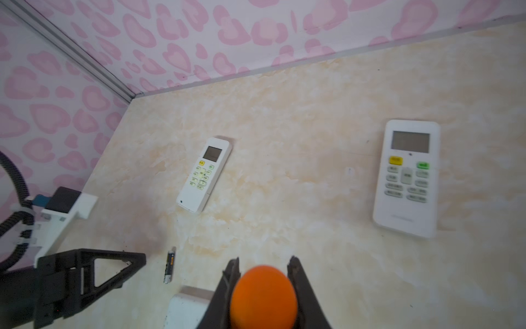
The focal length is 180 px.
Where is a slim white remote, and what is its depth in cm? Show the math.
Location: (203, 174)
Opposite edges: (187, 209), (223, 138)
Size in the image = sqrt((223 - 187)^2 + (209 - 138)^2) = 80 px
True size ≈ 13.3 cm
Depth = focal length * true size / size in the image = 180 * 13.3 / 80 = 29.9 cm
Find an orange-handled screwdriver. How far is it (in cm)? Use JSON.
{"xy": [263, 296], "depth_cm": 6.7}
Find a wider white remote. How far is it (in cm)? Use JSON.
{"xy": [406, 177], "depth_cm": 20.7}
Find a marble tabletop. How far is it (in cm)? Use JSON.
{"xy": [299, 128], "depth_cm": 31.1}
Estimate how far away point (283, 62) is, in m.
0.41
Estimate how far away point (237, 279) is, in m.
0.08
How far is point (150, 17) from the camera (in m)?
0.40
